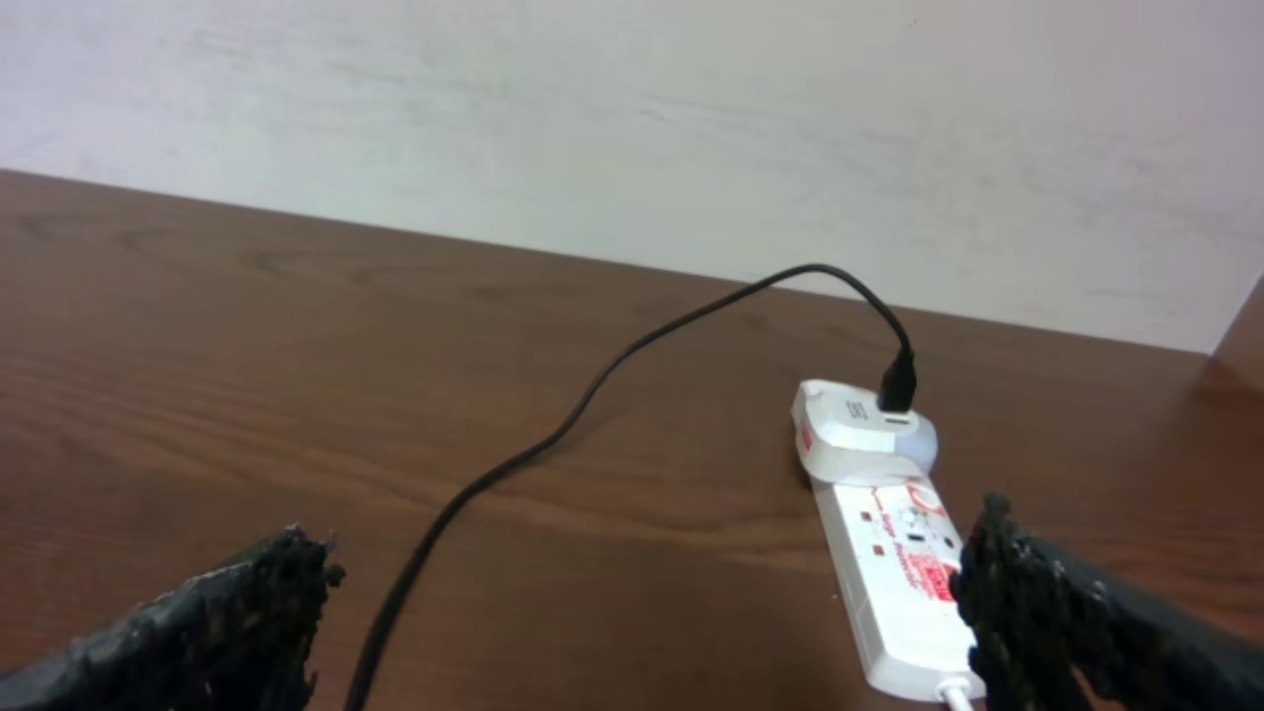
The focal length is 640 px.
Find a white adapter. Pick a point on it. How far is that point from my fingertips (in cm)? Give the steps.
Where the fingertips would meet: at (625, 588), depth ≈ 9.5 cm
White adapter: at (866, 447), depth ≈ 32.7 cm
Forward = object depth − fingertip depth = 32.7 − 9.5 = 23.2 cm
Right of the fingertips ≈ 12.3 cm
Down from the fingertips ≈ 1.3 cm
Total distance = √(forward² + right² + down²) = √(23.2² + 12.3² + 1.3²) = 26.3 cm
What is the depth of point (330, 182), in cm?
60.3
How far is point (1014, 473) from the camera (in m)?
0.394
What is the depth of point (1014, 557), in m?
0.080
